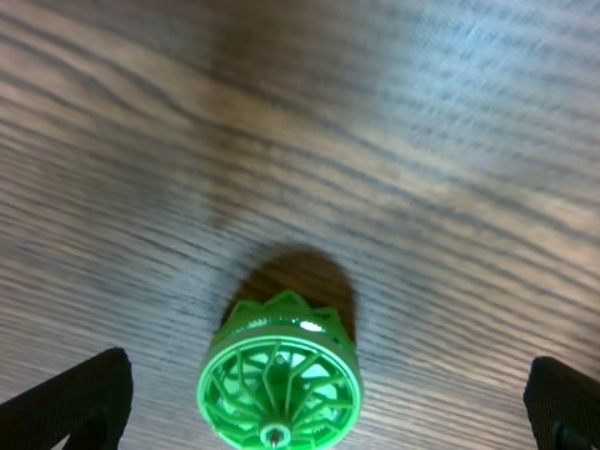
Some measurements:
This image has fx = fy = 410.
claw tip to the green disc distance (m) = 0.031
